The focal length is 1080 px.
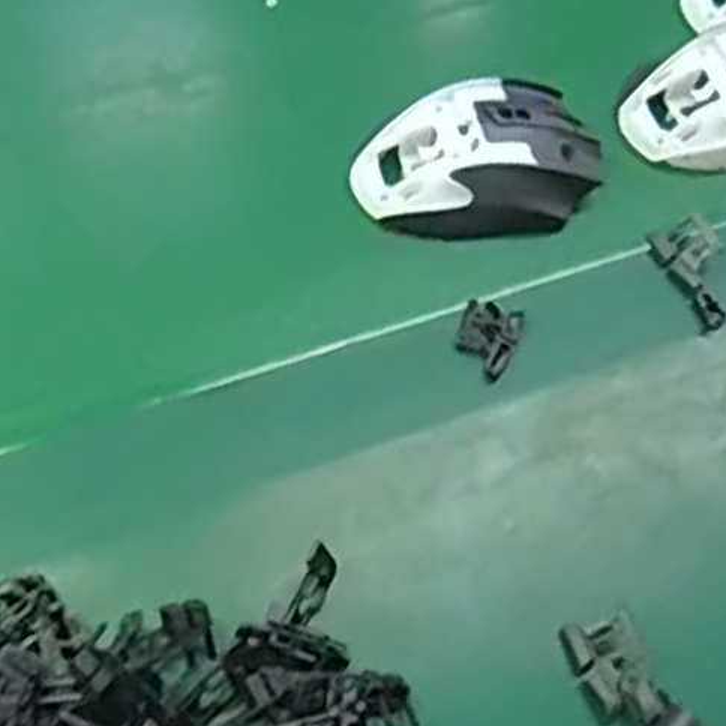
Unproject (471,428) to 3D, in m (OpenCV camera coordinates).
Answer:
(0.045, 0.027, 0.450)

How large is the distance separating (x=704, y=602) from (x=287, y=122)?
55.6 centimetres

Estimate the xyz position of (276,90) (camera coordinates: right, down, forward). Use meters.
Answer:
(-0.067, -0.211, 0.848)

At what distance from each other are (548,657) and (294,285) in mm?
564

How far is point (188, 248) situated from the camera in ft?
3.025

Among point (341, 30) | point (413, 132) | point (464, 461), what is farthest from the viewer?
point (341, 30)

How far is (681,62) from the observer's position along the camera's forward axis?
1.756ft

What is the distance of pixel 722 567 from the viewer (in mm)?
432

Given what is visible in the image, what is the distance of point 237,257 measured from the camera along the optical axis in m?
0.928

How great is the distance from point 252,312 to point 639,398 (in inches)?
20.52

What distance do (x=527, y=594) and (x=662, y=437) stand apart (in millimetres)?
92

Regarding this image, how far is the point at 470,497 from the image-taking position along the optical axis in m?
0.437

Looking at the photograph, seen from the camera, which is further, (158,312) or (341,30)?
(158,312)

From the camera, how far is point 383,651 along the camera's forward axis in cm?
40.4

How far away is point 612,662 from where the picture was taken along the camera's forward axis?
40.1cm

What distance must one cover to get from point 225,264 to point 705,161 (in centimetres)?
48.7

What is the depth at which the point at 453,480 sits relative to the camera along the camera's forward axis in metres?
0.439

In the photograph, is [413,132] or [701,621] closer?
[701,621]

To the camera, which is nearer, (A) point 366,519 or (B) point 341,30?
(A) point 366,519

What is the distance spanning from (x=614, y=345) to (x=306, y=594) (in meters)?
0.177

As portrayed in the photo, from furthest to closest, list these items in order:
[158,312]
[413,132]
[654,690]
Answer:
1. [158,312]
2. [413,132]
3. [654,690]

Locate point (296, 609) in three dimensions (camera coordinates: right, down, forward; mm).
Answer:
(-25, 91, 396)

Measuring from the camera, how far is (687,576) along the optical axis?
42.9cm
